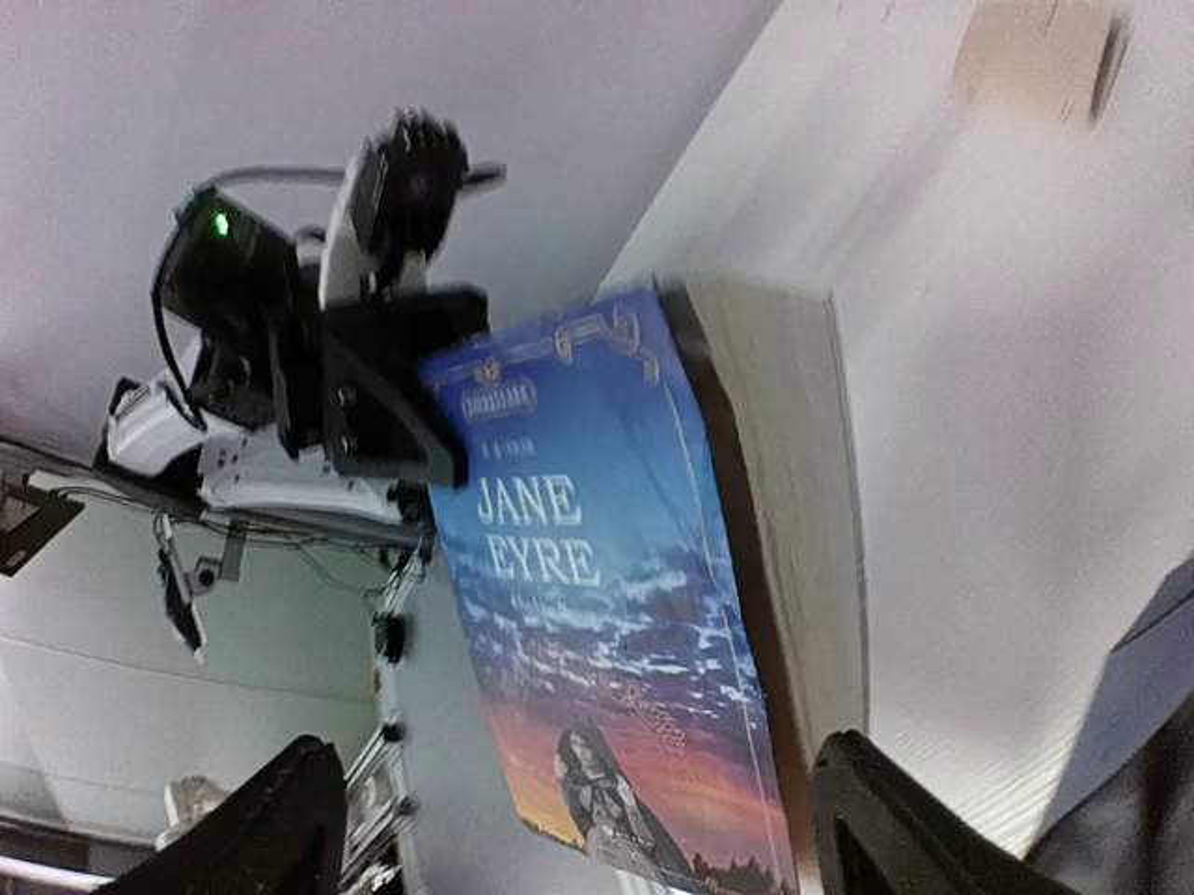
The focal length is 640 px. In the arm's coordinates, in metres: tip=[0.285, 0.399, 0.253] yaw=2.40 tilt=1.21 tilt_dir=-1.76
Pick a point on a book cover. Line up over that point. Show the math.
Book cover: at (616, 634)
Going straight down, the gripper lands at: (598, 770)
Error right in the picture ≈ -0.061 m, ignoring height (the point only appears right of the landing spot because of the viewpoint)
Error up in the picture ≈ 0.037 m
Picture right, in the arm's axes = (cos(yaw), sin(yaw)) = (cos(2.40), sin(2.40)) = (-0.737, 0.675)
Picture up, in the arm's axes = (-sin(yaw), cos(yaw)) = (-0.675, -0.737)
Move = error right × picture right + error up × picture up = -0.061 × (-0.737, 0.675) + 0.037 × (-0.675, -0.737) = (0.020, -0.068) m
Goal = tip + move = (0.285, 0.399) + (0.020, -0.068) = (0.305, 0.331) m
Length of the move = √(0.020² + (-0.068)²) = 0.071 m
Lined up before the move (within 0.02 m)? 0.071 ≥ 0.02, so no
